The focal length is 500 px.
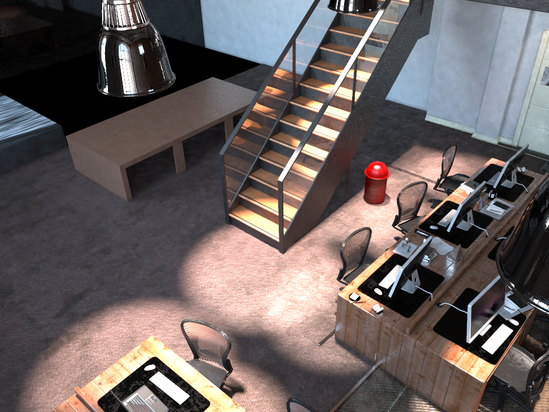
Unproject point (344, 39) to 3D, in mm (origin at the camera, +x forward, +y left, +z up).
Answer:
(8130, -1139, 2696)

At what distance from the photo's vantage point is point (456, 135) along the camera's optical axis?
10.3m

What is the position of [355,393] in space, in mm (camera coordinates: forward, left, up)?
(5552, -895, -2069)

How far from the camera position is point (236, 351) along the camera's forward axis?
6.04 meters

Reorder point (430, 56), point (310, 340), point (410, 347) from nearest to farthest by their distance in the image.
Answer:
point (410, 347), point (310, 340), point (430, 56)

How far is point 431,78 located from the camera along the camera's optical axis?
35.7 feet

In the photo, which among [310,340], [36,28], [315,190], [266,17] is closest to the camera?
[310,340]

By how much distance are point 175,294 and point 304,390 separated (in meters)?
2.25

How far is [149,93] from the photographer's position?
9.04ft

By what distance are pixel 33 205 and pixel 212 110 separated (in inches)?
143

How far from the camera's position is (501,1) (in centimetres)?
762

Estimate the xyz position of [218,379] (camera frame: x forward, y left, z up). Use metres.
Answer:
(5.18, 0.57, -1.78)

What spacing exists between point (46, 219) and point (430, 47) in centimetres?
819

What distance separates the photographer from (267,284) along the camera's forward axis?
274 inches

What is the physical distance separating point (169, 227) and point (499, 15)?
694 centimetres

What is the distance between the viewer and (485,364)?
4944 mm

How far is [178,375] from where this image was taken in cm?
492

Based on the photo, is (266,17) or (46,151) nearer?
(46,151)

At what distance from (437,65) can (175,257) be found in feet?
21.8

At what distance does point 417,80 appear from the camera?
36.5 feet

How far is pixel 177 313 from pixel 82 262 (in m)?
1.88

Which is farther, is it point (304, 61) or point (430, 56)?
point (430, 56)

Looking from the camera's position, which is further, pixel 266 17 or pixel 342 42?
pixel 266 17
